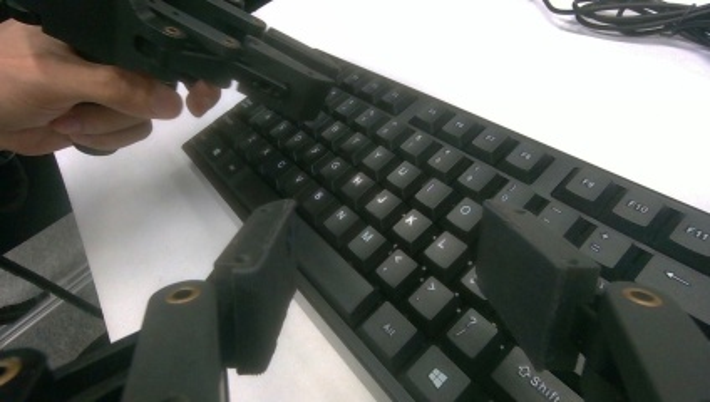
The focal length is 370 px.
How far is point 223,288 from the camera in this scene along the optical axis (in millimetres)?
67

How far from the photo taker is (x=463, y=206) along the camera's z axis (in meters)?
0.16

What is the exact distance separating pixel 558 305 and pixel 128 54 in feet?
0.56

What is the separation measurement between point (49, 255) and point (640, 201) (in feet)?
5.19

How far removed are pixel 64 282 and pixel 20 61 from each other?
1.25m

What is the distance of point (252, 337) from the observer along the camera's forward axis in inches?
2.68

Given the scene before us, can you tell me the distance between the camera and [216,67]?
0.15 metres

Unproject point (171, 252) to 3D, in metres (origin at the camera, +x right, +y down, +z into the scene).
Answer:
(-0.110, 0.031, 0.217)

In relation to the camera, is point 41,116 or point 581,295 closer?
point 581,295

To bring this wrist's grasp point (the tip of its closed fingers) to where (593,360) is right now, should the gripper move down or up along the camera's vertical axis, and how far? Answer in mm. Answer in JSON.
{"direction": "down", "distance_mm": 22}

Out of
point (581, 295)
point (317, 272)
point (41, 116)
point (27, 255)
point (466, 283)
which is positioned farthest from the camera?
point (27, 255)

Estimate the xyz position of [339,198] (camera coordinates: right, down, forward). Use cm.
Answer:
(-0.8, -0.1, 18.8)

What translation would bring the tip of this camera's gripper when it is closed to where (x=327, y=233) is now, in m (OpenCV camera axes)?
(-0.022, 0.009, 0.062)

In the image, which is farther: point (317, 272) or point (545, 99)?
point (545, 99)

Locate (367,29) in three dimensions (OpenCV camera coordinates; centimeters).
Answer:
(1.2, -15.3, 32.3)

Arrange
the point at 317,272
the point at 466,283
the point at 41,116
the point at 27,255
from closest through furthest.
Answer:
1. the point at 466,283
2. the point at 317,272
3. the point at 41,116
4. the point at 27,255

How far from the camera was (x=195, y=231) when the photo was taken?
223mm

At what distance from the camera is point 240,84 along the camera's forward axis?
0.17m

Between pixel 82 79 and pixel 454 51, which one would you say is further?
pixel 454 51

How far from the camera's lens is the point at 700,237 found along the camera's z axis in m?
0.12

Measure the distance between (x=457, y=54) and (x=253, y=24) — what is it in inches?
6.01

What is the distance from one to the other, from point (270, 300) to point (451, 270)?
9.0 cm

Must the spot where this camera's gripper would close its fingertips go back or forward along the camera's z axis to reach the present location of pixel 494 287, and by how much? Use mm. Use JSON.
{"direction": "back", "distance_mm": 25}

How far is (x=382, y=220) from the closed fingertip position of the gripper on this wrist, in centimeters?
5.4

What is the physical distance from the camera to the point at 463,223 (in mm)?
154

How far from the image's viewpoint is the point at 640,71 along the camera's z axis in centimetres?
21.0

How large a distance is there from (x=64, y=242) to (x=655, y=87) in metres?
1.58
